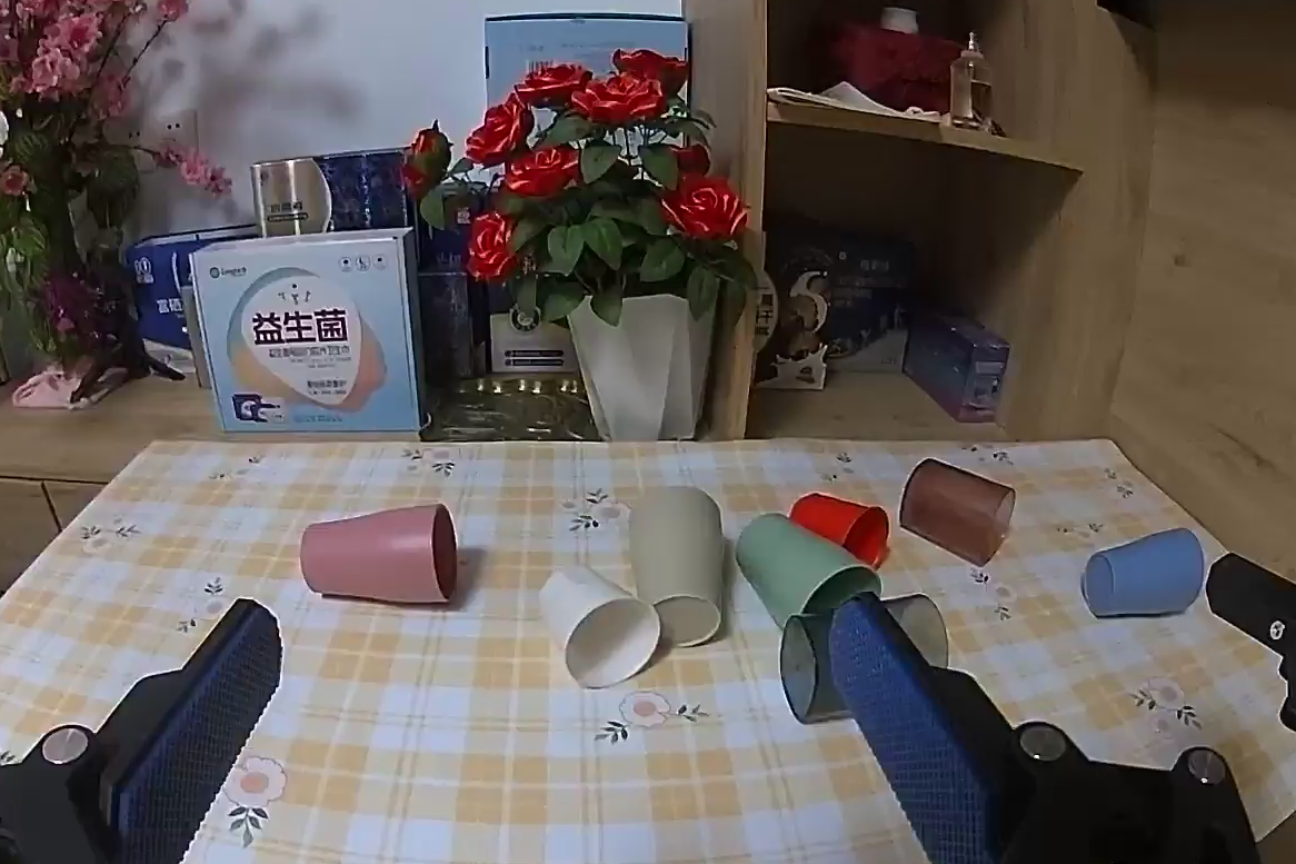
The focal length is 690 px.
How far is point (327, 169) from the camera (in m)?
0.799
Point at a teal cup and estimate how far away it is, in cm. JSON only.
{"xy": [799, 576], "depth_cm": 41.4}
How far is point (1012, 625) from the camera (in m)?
0.423
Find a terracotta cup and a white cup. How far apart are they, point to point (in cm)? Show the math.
Terracotta cup: pixel (398, 556), depth ≈ 45.4 cm
White cup: pixel (608, 636), depth ≈ 41.2 cm
Offset across the image ≈ 14.6 cm
Depth offset = 45.4 - 41.2 = 4.2 cm
Distance = sqrt(offset across the image^2 + depth offset^2) = sqrt(14.6^2 + 4.2^2) = 15.2 cm
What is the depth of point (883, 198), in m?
0.928
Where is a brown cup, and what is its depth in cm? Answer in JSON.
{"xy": [959, 510], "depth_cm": 49.6}
